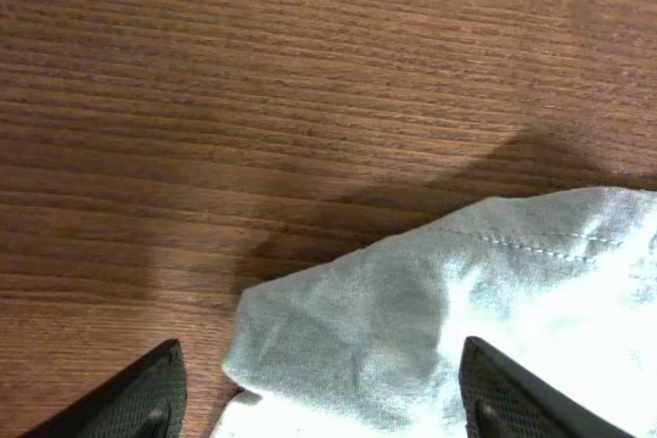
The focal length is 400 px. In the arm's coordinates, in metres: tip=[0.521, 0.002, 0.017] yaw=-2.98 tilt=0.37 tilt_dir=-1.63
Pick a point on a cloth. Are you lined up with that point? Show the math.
Cloth: at (566, 274)
Spot straight below the gripper: (316, 330)
Error right in the picture ≈ 0.074 m
Error up in the picture ≈ 0.016 m
Picture right, in the arm's axes = (cos(yaw), sin(yaw)) = (cos(-2.98), sin(-2.98)) = (-0.987, -0.161)
Picture up, in the arm's axes = (-sin(yaw), cos(yaw)) = (0.161, -0.987)
Move = error right * picture right + error up * picture up = 0.074 * (-0.987, -0.161) + 0.016 * (0.161, -0.987) = (-0.070, -0.028) m
Goal = tip + move = (0.521, 0.002) + (-0.070, -0.028) = (0.451, -0.026) m
Length of the move = sqrt((-0.070)^2 + (-0.028)^2) = 0.075 m
Lined up (within 0.02 m)? 0.075 >= 0.02, so no
